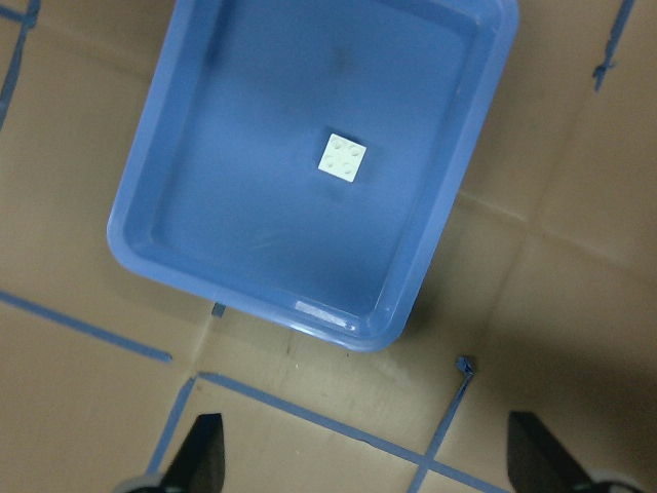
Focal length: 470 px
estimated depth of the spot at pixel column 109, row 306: 46.3 centimeters.
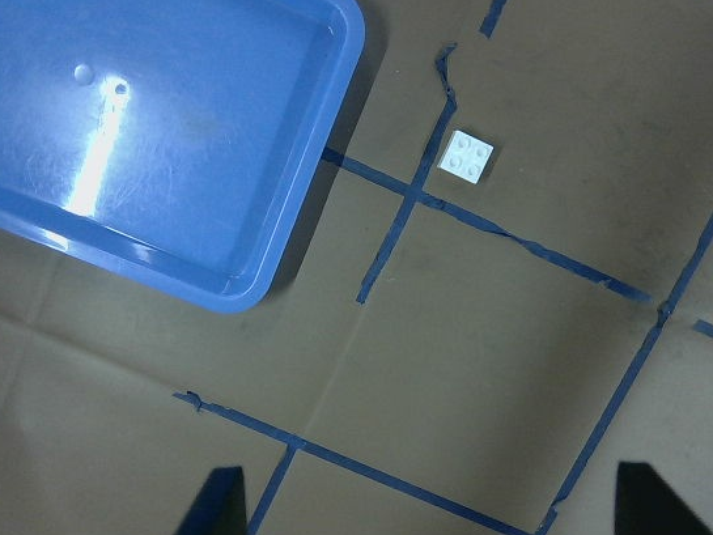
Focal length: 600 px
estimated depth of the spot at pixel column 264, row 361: 52.5 centimeters.
